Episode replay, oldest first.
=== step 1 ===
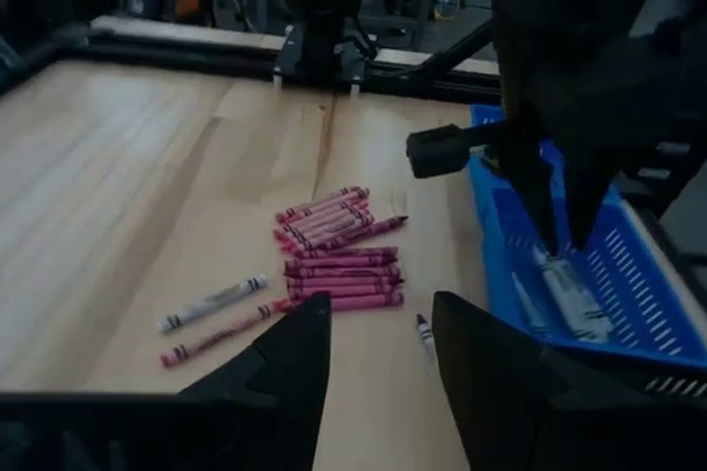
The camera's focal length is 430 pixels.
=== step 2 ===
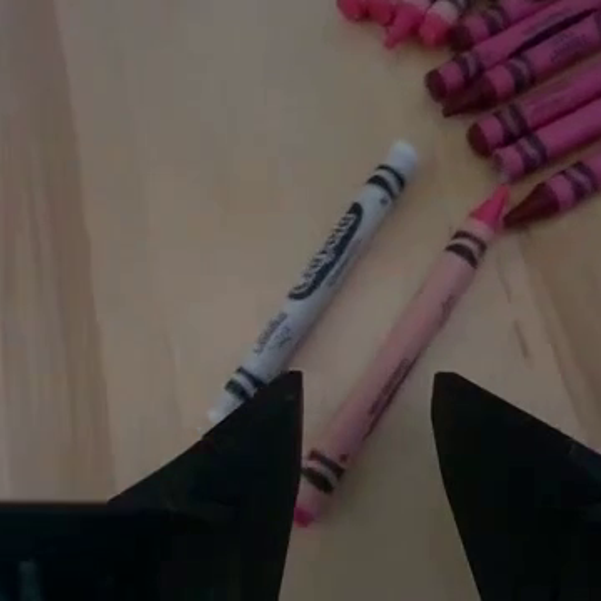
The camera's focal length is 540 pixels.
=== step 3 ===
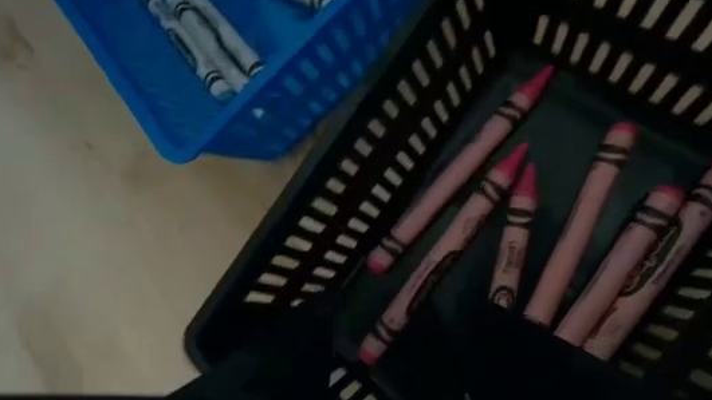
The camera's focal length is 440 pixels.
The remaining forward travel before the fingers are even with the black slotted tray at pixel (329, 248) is 3.6cm.
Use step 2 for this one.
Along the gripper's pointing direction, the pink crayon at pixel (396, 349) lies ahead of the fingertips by 1.7cm.
